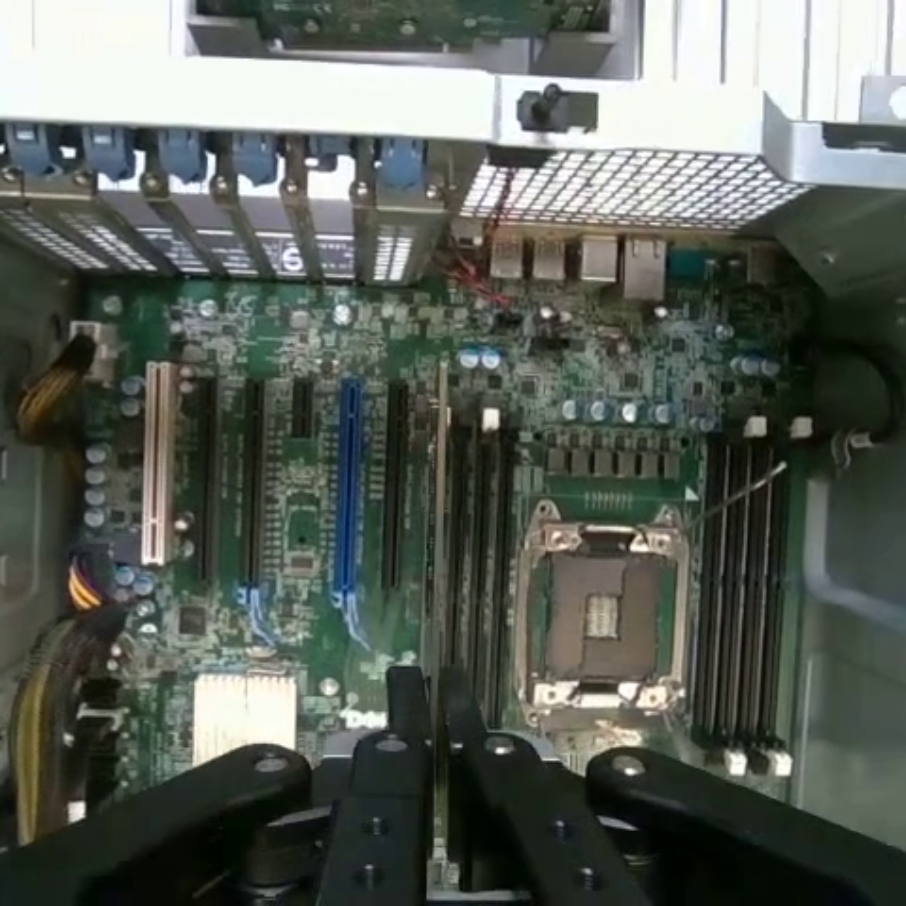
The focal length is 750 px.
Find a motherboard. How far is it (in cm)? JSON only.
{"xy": [346, 482], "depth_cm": 32.0}
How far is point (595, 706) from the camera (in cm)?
33.0
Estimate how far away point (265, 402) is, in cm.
32.7
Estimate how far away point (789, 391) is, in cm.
33.1
